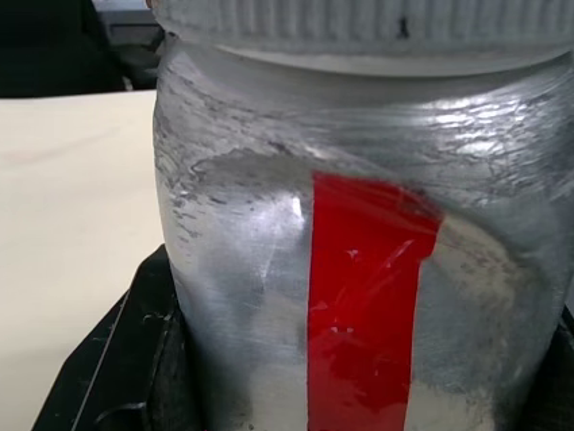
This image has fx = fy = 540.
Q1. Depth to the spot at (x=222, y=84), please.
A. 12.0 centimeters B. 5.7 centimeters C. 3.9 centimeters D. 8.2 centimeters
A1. B. 5.7 centimeters

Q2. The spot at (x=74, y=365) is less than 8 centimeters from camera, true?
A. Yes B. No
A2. A. Yes

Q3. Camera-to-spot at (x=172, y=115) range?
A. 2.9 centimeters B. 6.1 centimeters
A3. B. 6.1 centimeters

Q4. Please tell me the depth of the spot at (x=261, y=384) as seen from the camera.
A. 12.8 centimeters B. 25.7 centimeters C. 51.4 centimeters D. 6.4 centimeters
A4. D. 6.4 centimeters

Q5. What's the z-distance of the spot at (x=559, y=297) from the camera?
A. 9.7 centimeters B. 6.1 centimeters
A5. B. 6.1 centimeters

